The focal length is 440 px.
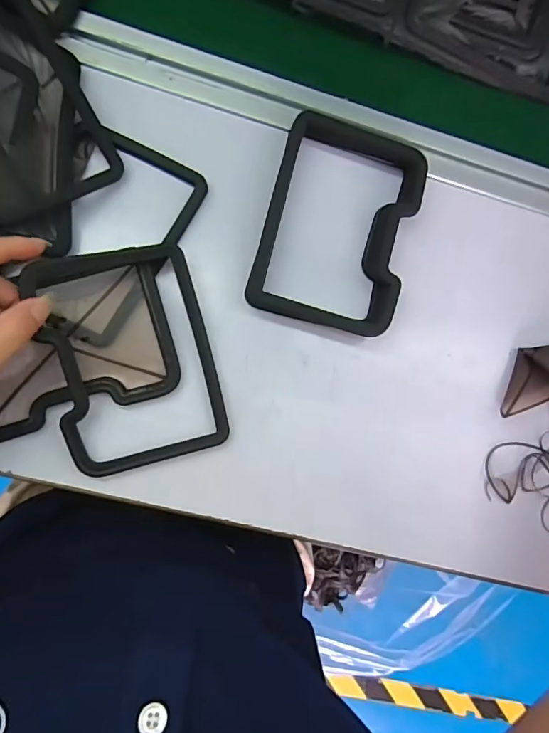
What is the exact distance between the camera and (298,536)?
0.329m

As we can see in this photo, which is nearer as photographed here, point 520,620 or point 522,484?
point 522,484

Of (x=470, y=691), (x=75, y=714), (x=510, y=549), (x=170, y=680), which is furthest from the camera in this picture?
(x=470, y=691)

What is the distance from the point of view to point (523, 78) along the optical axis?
37.3cm

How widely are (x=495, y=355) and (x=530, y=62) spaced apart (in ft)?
0.798

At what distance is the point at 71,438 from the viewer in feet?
0.975

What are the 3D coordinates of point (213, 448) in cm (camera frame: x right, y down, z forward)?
(-4.4, 6.0, 32.2)

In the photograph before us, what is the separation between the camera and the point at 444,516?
0.348 m

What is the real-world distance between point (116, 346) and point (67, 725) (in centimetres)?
21.5

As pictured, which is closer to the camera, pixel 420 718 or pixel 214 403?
pixel 214 403

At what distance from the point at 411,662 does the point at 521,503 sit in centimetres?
30.9

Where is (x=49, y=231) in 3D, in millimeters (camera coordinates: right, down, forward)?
(-154, -92, 304)

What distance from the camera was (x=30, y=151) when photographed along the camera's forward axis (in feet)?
0.977

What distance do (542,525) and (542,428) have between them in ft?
0.254

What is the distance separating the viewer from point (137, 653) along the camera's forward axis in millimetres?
201

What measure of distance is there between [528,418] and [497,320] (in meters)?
0.084

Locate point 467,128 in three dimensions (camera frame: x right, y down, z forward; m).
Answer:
(0.366, -0.450, 0.841)

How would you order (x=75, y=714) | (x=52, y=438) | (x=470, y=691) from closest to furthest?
(x=75, y=714)
(x=52, y=438)
(x=470, y=691)

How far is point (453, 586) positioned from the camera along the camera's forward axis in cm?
67.7

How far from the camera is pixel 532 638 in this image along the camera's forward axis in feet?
3.484

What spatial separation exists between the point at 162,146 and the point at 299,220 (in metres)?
0.115

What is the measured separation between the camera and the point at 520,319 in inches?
14.53

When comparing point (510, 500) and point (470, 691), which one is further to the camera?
point (470, 691)
